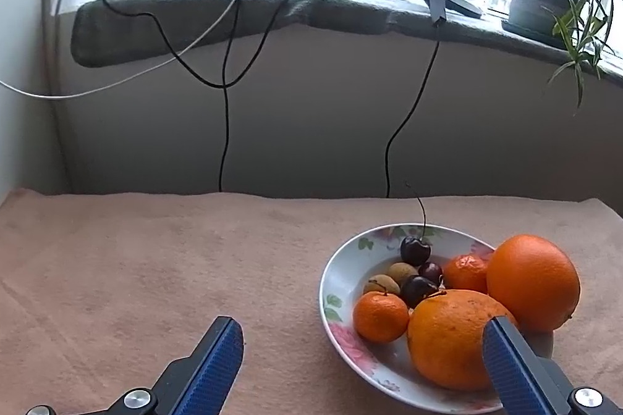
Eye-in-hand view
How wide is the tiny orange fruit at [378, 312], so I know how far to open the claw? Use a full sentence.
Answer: The estimated width of the tiny orange fruit at [378, 312] is 3.6 cm.
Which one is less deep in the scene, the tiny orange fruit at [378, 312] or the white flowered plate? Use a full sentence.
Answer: Comparing how far the tiny orange fruit at [378, 312] and the white flowered plate are from the camera, the nearer is the tiny orange fruit.
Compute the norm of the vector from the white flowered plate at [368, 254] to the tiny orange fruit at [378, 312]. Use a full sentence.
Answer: The straight-line distance between the white flowered plate at [368, 254] and the tiny orange fruit at [378, 312] is 7.6 cm.
